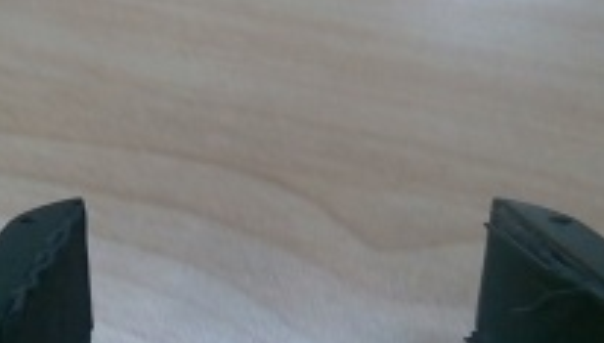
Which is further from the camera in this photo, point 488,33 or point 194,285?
point 488,33

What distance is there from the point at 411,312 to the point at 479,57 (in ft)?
0.242

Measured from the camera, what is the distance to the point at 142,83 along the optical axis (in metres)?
0.160

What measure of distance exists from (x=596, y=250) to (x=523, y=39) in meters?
0.102

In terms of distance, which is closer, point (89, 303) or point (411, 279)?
point (89, 303)

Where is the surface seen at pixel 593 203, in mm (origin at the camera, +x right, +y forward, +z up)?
(62, 144, -7)

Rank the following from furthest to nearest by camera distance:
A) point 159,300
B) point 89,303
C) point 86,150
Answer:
point 86,150 > point 159,300 > point 89,303

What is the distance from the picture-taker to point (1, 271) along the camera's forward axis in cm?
7.2

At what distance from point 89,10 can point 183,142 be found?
2.20 inches

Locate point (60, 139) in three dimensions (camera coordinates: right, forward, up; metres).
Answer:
(-0.058, 0.149, 0.008)

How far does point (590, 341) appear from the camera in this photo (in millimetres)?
75

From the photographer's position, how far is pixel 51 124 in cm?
15.1

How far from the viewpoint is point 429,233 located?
138 mm

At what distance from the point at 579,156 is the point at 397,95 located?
4.3cm

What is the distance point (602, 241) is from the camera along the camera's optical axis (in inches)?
3.37

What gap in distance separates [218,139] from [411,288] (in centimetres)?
5.6

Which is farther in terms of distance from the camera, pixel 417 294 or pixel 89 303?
pixel 417 294

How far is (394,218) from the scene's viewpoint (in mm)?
139

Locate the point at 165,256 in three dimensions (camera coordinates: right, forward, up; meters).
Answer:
(-0.029, 0.132, -0.018)

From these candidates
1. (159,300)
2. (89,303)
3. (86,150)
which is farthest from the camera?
(86,150)

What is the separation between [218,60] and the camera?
0.165 m

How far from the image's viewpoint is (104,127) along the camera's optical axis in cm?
15.1

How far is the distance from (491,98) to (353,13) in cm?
4.3
